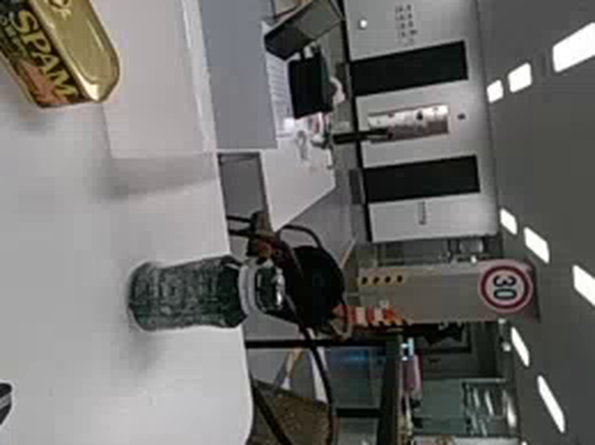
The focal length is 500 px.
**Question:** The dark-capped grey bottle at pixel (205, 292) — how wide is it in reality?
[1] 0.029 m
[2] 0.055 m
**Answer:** 2

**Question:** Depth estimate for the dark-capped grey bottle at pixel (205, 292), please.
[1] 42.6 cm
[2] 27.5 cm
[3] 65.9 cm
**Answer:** 1

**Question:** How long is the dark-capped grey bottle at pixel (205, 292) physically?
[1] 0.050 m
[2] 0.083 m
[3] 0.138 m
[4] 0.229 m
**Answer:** 3

